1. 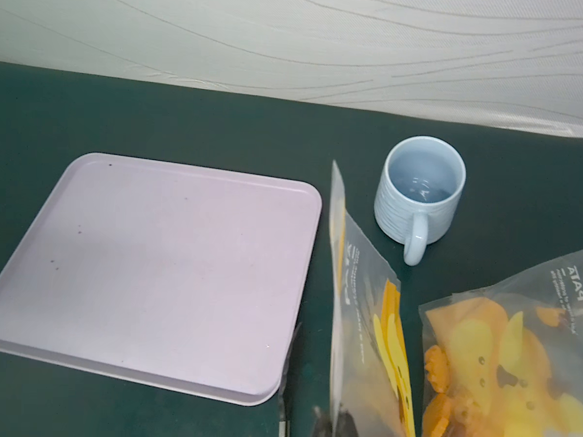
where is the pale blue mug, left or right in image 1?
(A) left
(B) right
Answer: B
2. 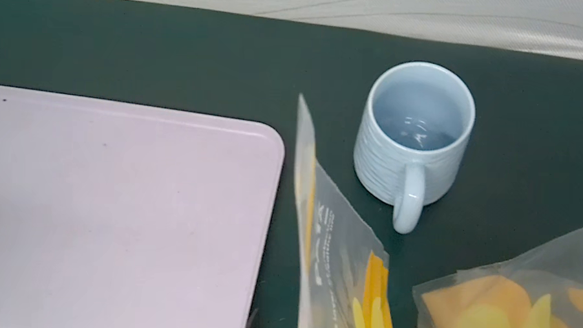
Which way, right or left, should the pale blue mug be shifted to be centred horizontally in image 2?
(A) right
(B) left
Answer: B
